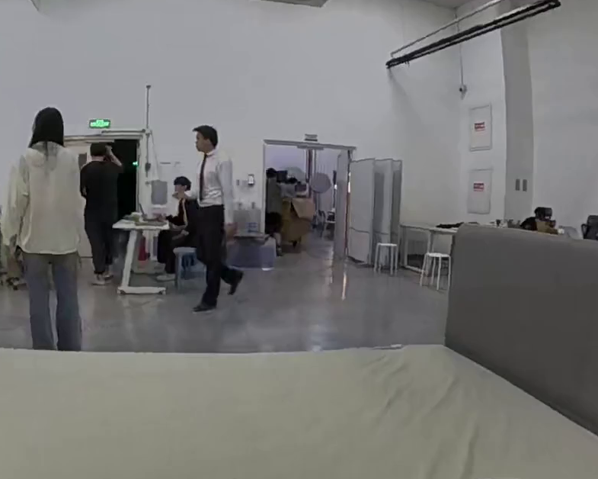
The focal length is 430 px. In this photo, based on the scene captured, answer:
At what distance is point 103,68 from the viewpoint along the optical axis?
20.969 ft

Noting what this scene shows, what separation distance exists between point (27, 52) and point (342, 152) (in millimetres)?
5908

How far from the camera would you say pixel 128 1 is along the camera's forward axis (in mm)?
6387

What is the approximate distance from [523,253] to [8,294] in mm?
4638

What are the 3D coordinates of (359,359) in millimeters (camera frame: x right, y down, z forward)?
(233, 440, 1575)

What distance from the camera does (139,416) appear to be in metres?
1.006

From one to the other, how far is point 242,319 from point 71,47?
221.82 inches

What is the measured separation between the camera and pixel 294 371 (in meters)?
1.418

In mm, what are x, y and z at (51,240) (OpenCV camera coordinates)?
(-1409, -10, 2209)

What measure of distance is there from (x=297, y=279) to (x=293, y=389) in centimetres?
453.8

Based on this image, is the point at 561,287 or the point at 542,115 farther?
the point at 542,115

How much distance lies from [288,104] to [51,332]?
6073 millimetres

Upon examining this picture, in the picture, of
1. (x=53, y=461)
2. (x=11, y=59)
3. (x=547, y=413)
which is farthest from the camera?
(x=11, y=59)

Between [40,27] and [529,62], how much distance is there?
9008 mm

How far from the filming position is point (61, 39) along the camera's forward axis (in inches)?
239.66

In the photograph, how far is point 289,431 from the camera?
1.021m

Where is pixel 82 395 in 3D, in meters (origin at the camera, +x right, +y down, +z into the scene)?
(-0.604, 0.445, 1.070)

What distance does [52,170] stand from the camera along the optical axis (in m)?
2.177

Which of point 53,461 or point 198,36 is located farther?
point 198,36

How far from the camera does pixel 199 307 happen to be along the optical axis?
404.8 centimetres

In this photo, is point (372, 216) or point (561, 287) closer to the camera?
point (561, 287)

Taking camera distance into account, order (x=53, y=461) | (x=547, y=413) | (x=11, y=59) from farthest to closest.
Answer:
(x=11, y=59) → (x=547, y=413) → (x=53, y=461)

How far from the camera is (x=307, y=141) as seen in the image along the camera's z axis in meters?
7.606
